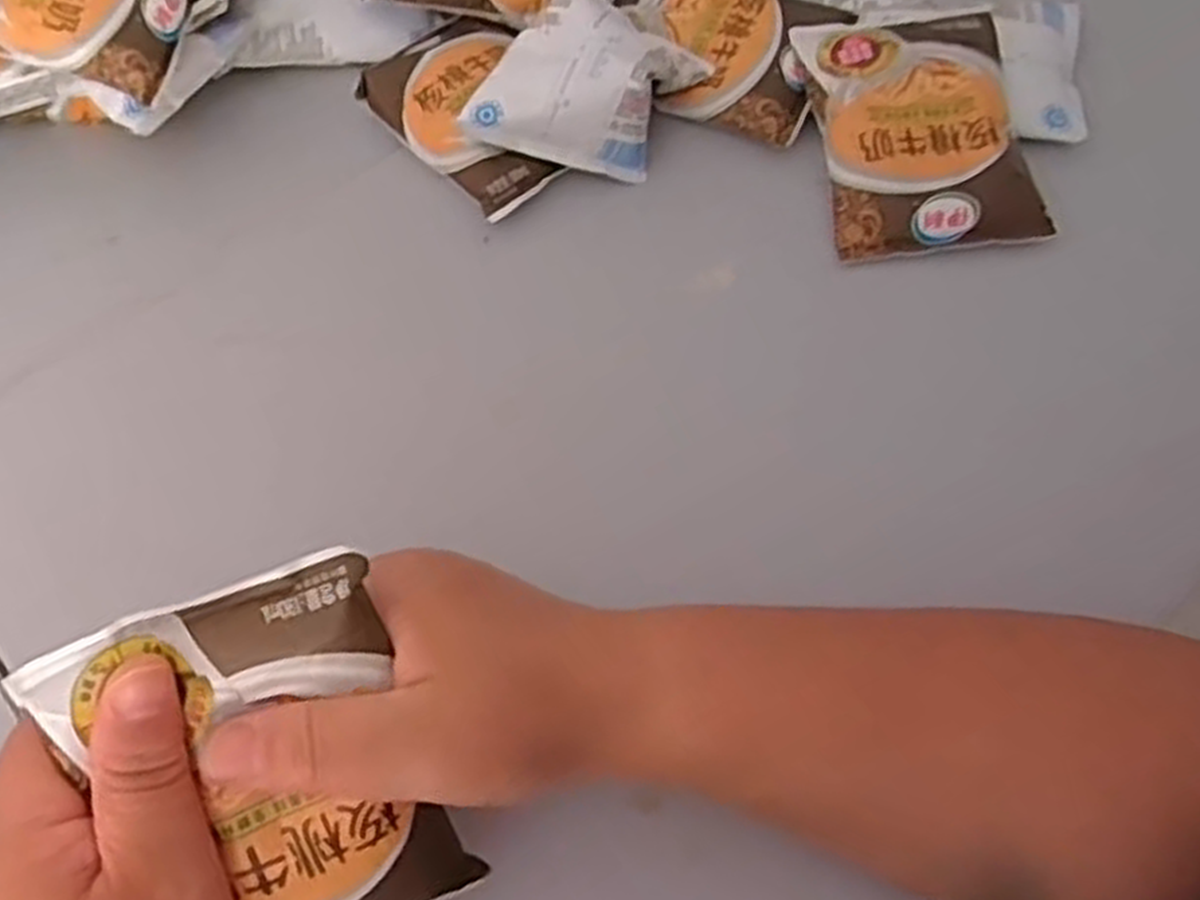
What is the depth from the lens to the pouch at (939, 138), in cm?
49.1
